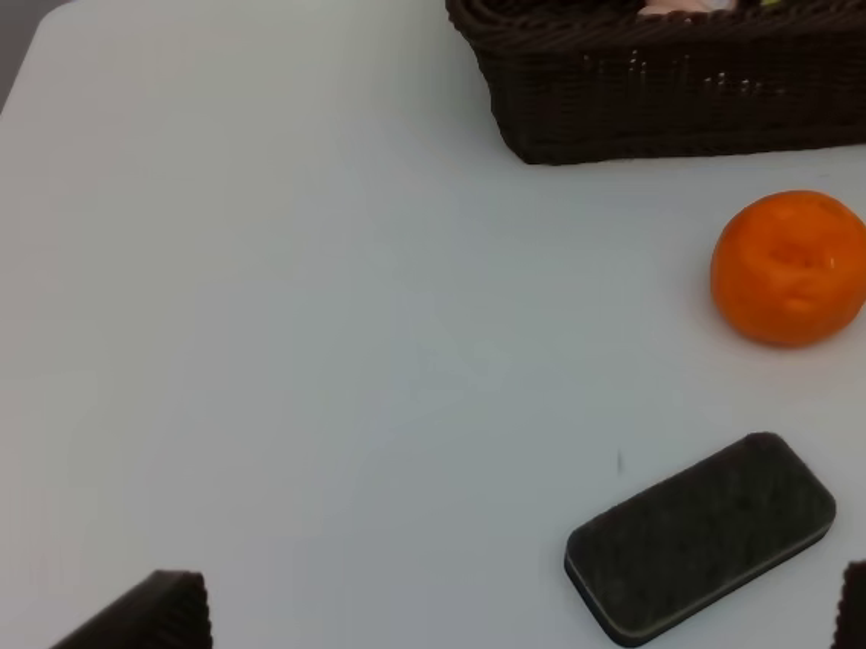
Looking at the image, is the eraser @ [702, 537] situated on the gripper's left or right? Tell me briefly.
Going by the photo, right.
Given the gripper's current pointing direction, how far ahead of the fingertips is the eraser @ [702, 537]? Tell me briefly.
Approx. 8.7 in.
